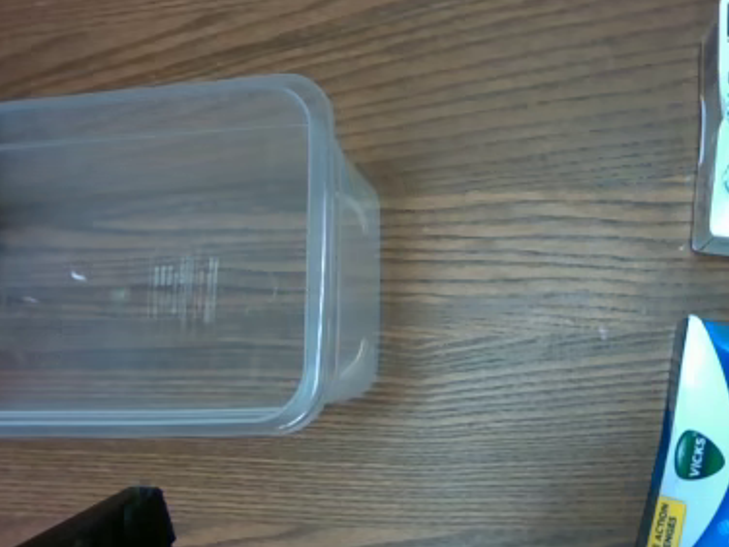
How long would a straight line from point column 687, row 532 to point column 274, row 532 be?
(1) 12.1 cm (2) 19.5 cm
2
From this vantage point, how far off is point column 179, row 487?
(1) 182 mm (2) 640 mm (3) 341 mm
3
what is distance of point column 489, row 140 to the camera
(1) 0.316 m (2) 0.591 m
1
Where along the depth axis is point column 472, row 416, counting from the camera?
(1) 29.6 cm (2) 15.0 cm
1
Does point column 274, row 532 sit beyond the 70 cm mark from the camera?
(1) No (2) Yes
1
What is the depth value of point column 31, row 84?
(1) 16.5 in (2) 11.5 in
1
